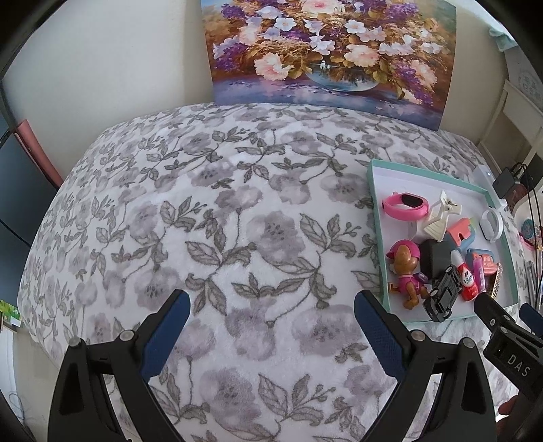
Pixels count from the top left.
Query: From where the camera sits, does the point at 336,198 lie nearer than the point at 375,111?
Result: yep
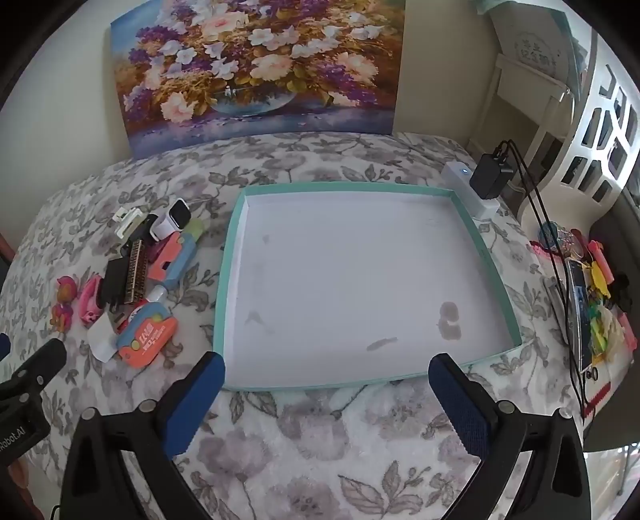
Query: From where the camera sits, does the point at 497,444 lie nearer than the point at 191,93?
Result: yep
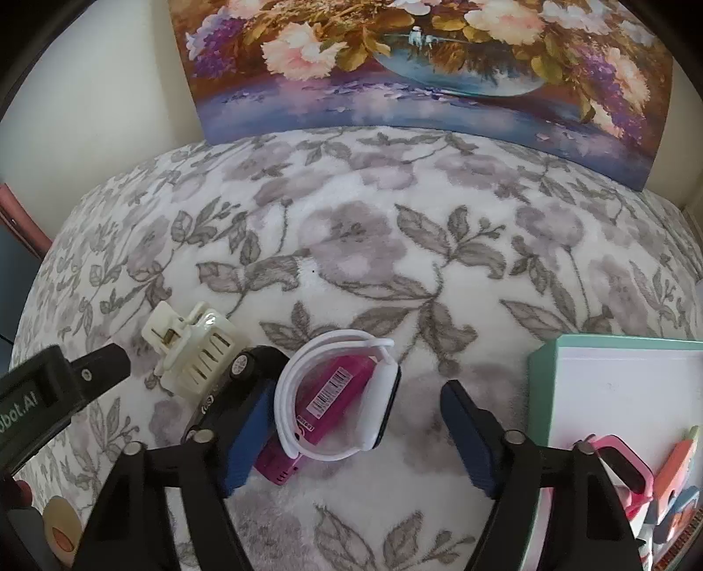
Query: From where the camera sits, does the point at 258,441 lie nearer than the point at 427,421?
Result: yep
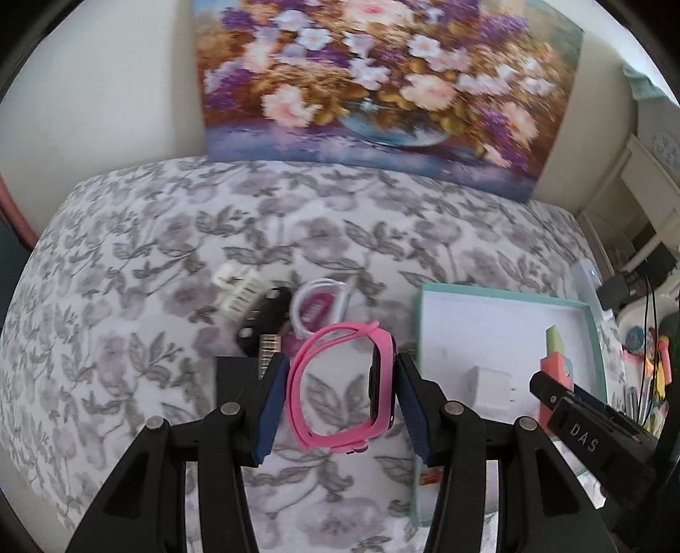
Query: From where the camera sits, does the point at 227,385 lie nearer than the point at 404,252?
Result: yep
